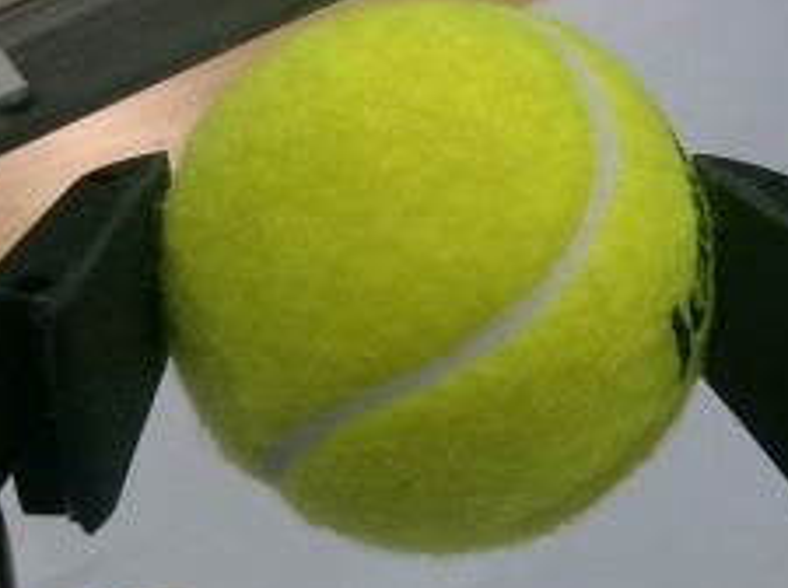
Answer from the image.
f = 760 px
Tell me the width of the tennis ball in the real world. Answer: Approx. 68 mm.
